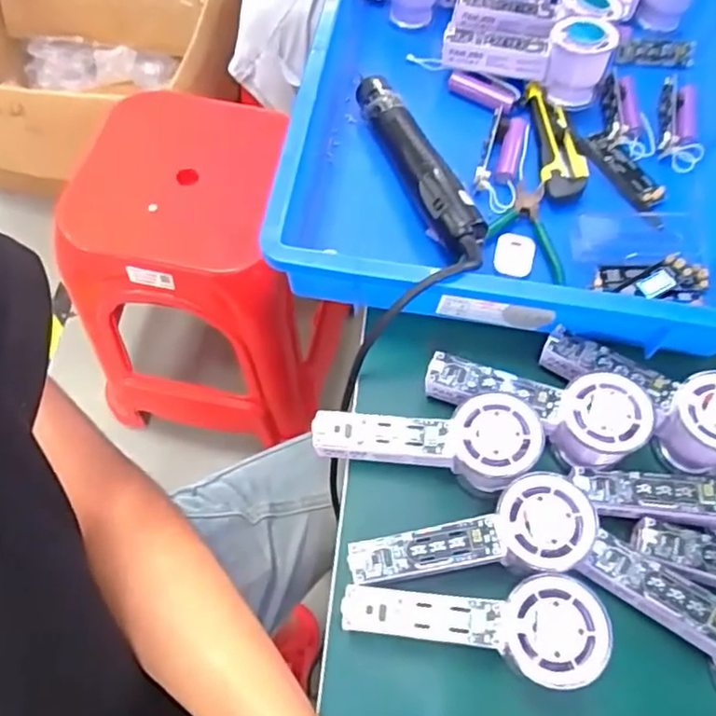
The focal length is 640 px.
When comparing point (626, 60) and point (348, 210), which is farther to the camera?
point (626, 60)

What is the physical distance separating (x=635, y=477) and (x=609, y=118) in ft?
1.201

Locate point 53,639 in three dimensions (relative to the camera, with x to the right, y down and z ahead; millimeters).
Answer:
(-133, 122, 278)

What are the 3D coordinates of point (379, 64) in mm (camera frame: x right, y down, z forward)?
(22, -298, 648)

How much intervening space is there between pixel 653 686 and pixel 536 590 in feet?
0.382

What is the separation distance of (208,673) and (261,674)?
29mm

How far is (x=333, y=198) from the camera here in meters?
0.568

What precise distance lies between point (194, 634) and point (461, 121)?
499mm

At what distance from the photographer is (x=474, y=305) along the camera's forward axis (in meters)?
0.476

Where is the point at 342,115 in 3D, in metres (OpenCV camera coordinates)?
(-0.015, -0.231, 0.607)

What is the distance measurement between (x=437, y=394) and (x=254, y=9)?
1027 mm

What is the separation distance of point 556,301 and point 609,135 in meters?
0.241

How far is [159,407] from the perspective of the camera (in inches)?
45.03

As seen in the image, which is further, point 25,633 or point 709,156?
point 709,156

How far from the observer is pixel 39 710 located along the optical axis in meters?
0.268

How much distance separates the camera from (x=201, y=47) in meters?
1.422

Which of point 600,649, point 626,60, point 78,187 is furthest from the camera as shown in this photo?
point 78,187

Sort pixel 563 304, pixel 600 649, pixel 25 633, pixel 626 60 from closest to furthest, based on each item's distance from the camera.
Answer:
pixel 25 633 → pixel 600 649 → pixel 563 304 → pixel 626 60

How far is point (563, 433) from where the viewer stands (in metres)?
0.430

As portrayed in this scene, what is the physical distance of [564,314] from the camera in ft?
1.503

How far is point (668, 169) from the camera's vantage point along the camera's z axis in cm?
59.0

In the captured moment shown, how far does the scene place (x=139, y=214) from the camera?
0.868 m

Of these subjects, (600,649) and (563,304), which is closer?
(600,649)
